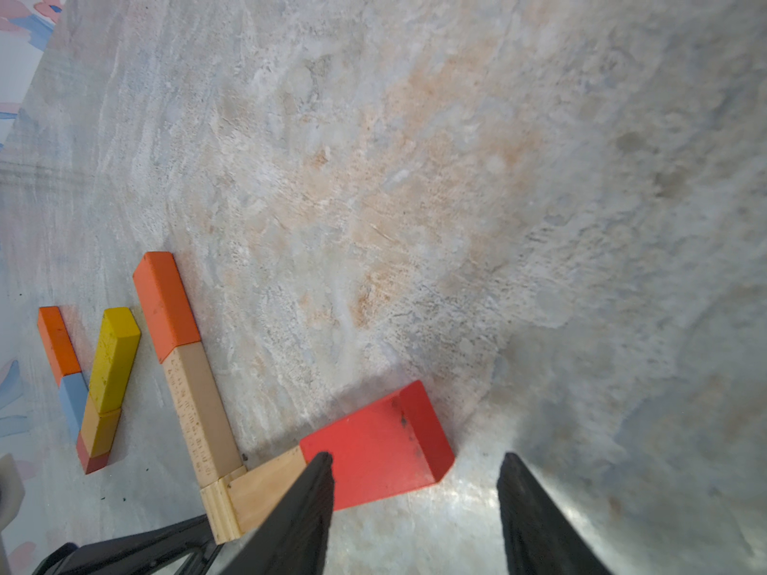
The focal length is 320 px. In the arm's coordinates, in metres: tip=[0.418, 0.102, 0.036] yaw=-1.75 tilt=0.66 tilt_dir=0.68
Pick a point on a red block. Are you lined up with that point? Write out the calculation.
Red block: pixel (378, 448)
Going straight down, the gripper lands at: (439, 451)
Offset right in the picture ≈ -0.022 m
Offset up in the picture ≈ -0.003 m
Picture right, in the arm's axes = (cos(yaw), sin(yaw)) = (cos(-1.75), sin(-1.75)) = (-0.178, -0.984)
Picture up, in the arm's axes = (-sin(yaw), cos(yaw)) = (0.984, -0.178)
Move = offset right * picture right + offset up * picture up = -0.022 * (-0.178, -0.984) + (-0.003) * (0.984, -0.178) = (0.001, 0.022) m
Target = tip + move = (0.418, 0.102) + (0.001, 0.022) = (0.419, 0.124) m
Length of the move = sqrt(0.001^2 + 0.022^2) = 0.022 m
Lined up (within 0.02 m)? 0.022 >= 0.02, so no
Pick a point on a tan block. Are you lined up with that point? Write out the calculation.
Tan block: pixel (265, 485)
Going straight down, the gripper lands at: (439, 451)
Offset right in the picture ≈ -0.093 m
Offset up in the picture ≈ -0.041 m
Picture right, in the arm's axes = (cos(yaw), sin(yaw)) = (cos(-1.75), sin(-1.75)) = (-0.178, -0.984)
Picture up, in the arm's axes = (-sin(yaw), cos(yaw)) = (0.984, -0.178)
Move = offset right * picture right + offset up * picture up = -0.093 * (-0.178, -0.984) + (-0.041) * (0.984, -0.178) = (-0.024, 0.099) m
Target = tip + move = (0.418, 0.102) + (-0.024, 0.099) = (0.394, 0.201) m
Length of the move = sqrt((-0.024)^2 + 0.099^2) = 0.102 m
Lined up (within 0.02 m)? 0.102 >= 0.02, so no
